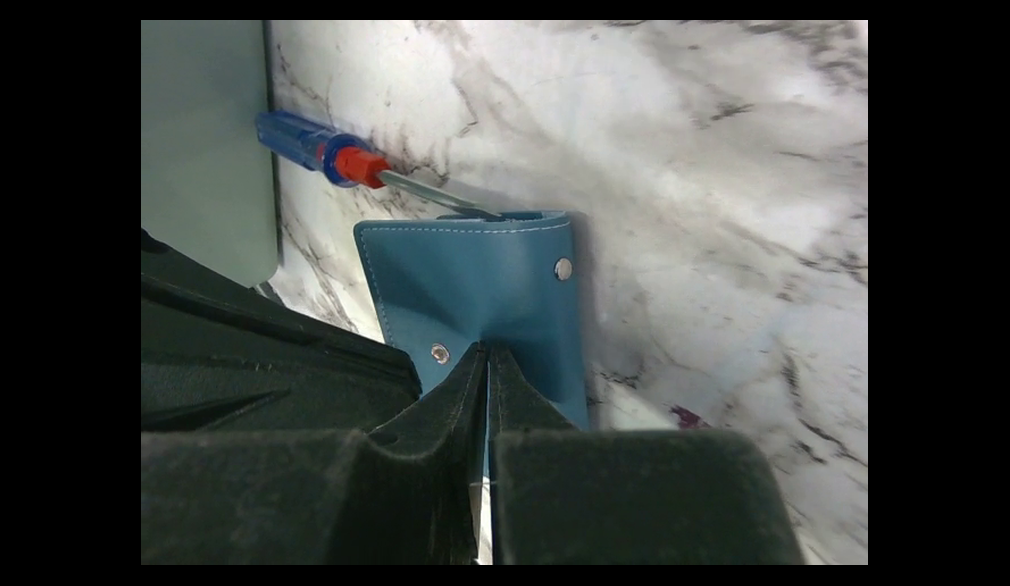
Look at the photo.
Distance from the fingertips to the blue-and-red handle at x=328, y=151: 118 mm.
